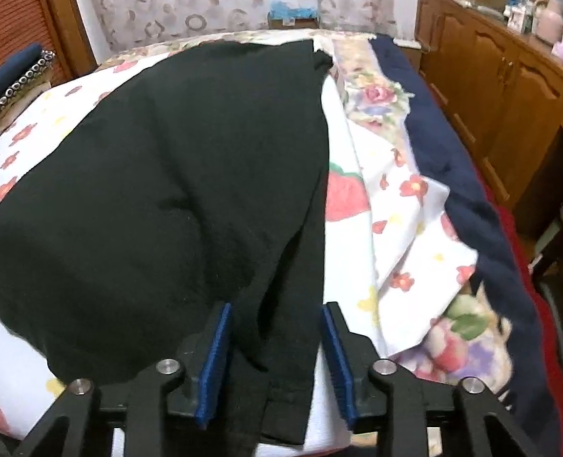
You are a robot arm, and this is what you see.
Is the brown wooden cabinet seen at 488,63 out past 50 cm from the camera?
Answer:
Yes
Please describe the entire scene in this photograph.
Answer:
A black piece of fabric, apparently a garment, lies spread and partly folded over a surface covered with white floral-patterned cloth. Dark gripper fingers with blue edges reach in from the bottom of the view. Dark blue fabric and brown wooden cabinetry are visible on the right.
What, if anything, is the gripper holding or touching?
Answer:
The gripper appears to be touching the black fabric.
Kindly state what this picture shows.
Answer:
The picture shows a black piece of fabric lying on floral-patterned cloth, with a gripper in the foreground and wooden cabinetry to the right.
